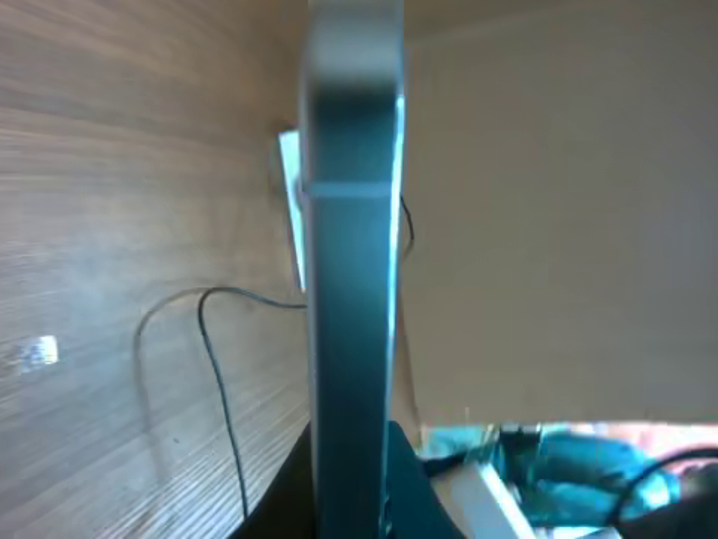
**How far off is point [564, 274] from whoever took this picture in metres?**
0.903

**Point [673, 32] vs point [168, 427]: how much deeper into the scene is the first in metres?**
0.421

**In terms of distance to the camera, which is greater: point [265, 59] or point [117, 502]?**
point [265, 59]

